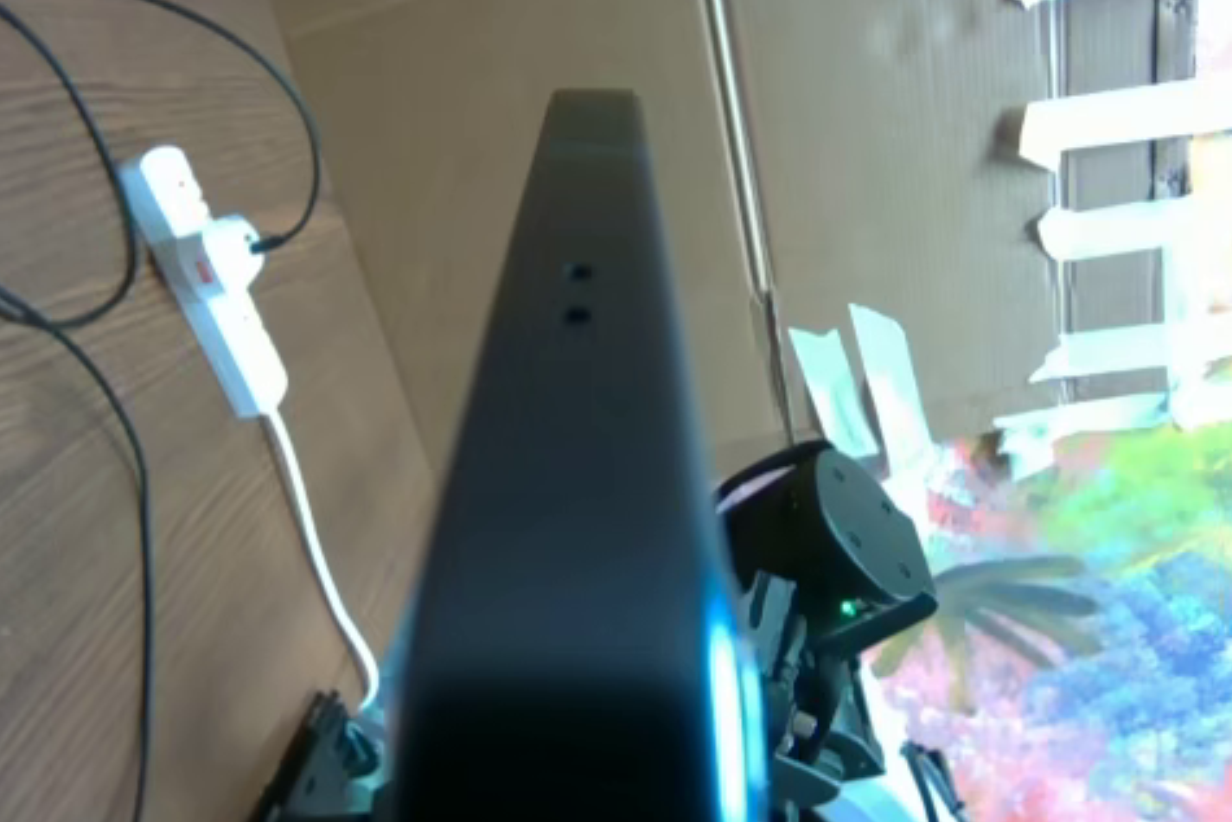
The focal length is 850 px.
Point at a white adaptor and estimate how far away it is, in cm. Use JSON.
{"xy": [201, 245], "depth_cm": 58.7}
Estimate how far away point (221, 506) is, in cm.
62.3
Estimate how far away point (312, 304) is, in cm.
83.2
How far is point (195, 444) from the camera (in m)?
0.610
